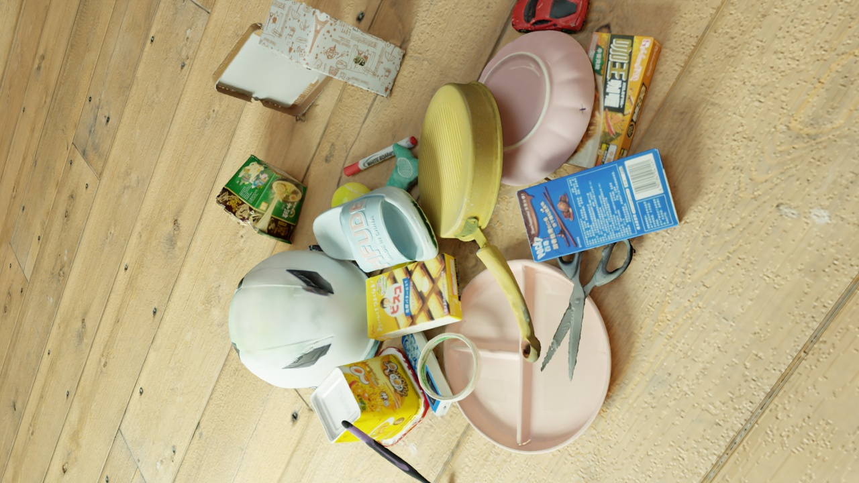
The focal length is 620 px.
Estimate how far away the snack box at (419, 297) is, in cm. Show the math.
Edge pixels: (366, 308), (457, 286)
True span ≈ 12.6 cm
Apparent span = √((457 - 366)² + (308 - 286)²) = 94 px
Distance from the camera = focal length · true span / apparent span = 620 · 12.6 / 94 = 83.1 cm
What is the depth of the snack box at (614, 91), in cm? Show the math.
Edge pixels: (625, 34), (599, 165)
True span ≈ 15.2 cm
Apparent span = √((625 - 599)² + (165 - 34)²) = 134 px
Distance from the camera = focal length · true span / apparent span = 620 · 15.2 / 134 = 70.3 cm
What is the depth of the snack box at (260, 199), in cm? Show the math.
Edge pixels: (216, 196), (290, 242)
True span ≈ 14.9 cm
Apparent span = √((290 - 216)² + (242 - 196)²) = 87 px
Distance from the camera = focal length · true span / apparent span = 620 · 14.9 / 87 = 106.2 cm
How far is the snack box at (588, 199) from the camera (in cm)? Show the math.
Edge pixels: (524, 225), (669, 186)
True span ≈ 16.4 cm
Apparent span = √((669 - 524)² + (225 - 186)²) = 150 px
Distance from the camera = focal length · true span / apparent span = 620 · 16.4 / 150 = 67.8 cm
